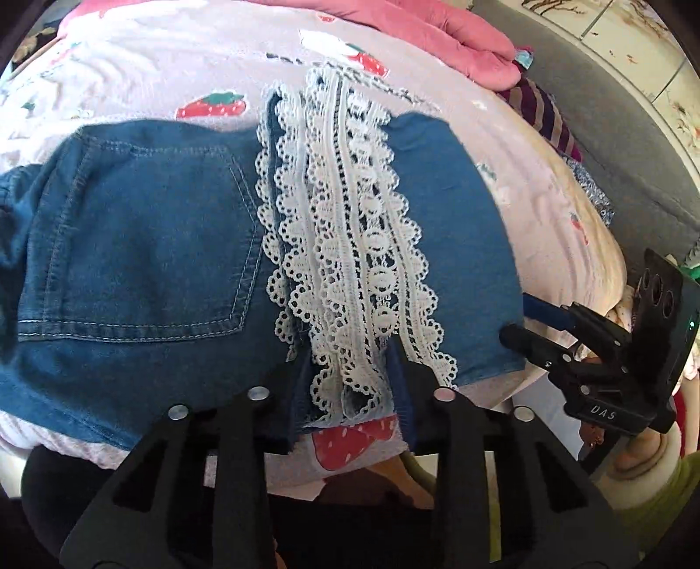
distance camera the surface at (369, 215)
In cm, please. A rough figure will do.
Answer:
Roughly 13 cm.
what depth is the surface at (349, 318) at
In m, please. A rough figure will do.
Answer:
Roughly 0.12 m.
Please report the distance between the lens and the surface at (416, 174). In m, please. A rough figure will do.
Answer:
Roughly 0.17 m.
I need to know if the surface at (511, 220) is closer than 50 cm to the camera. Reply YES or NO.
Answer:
YES.
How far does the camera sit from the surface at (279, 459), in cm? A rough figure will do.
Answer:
Roughly 11 cm.
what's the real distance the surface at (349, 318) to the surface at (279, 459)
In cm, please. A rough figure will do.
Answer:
Roughly 8 cm.
